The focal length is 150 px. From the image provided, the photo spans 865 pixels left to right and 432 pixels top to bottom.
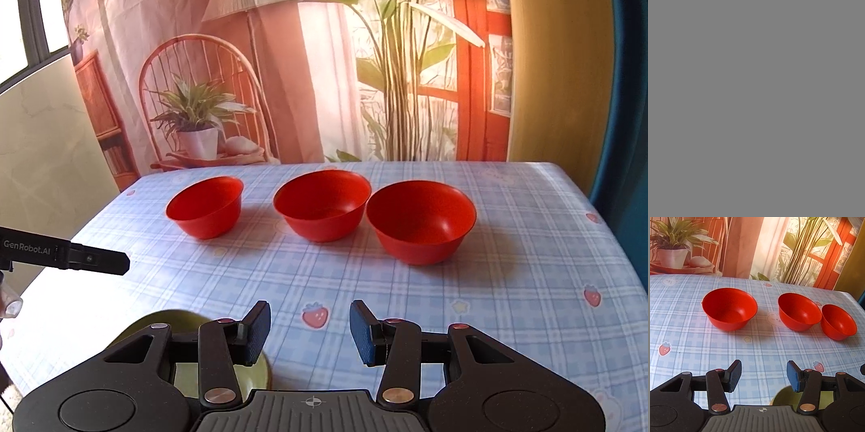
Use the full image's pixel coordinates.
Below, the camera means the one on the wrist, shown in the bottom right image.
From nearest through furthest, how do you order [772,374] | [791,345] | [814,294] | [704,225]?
[772,374]
[791,345]
[704,225]
[814,294]

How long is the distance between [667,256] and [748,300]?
1.313 feet

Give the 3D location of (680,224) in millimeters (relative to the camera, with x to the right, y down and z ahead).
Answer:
(-264, -338, 375)

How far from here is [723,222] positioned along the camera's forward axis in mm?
401

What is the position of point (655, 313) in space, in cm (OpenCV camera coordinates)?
(-23.8, -2.6, 29.3)

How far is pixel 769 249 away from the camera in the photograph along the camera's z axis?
1.618ft

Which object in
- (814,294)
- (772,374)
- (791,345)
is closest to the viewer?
(772,374)

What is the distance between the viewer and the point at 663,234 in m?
0.384

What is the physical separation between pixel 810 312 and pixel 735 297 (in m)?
0.188

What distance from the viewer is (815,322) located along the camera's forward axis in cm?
32.8

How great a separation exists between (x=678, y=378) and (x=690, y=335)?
21.5 cm

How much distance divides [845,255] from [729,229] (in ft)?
1.498

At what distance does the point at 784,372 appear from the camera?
0.263 meters

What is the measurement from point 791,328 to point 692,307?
0.236 meters

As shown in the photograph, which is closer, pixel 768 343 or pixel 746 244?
pixel 768 343

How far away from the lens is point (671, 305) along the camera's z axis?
320 mm

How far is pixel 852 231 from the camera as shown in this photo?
1.337 feet

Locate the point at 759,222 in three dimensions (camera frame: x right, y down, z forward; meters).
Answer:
(0.001, -0.334, 0.415)

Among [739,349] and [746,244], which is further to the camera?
[746,244]

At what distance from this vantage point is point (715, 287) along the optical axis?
0.406 m

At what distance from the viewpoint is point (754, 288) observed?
44.2cm

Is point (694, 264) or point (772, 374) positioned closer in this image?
point (772, 374)

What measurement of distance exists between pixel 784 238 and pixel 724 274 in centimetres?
26.7
